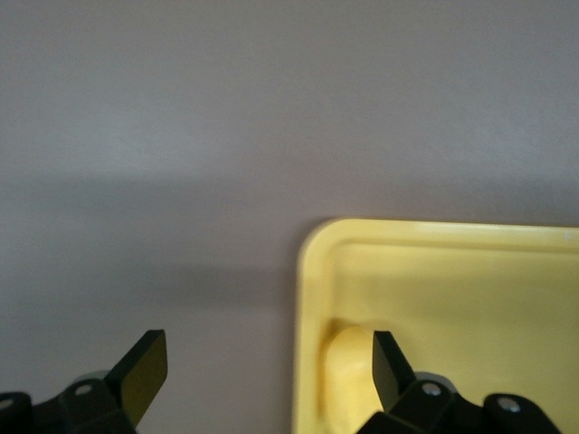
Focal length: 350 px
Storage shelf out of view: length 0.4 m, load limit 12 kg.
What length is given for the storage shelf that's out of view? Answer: 0.4 m
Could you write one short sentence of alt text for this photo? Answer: A black robot gripper near a yellow tray holding a rounded yellow item on a plain grey surface.
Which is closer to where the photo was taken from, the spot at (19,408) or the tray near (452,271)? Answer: The spot at (19,408)
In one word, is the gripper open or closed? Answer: Open
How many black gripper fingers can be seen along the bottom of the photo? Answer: Two fingers
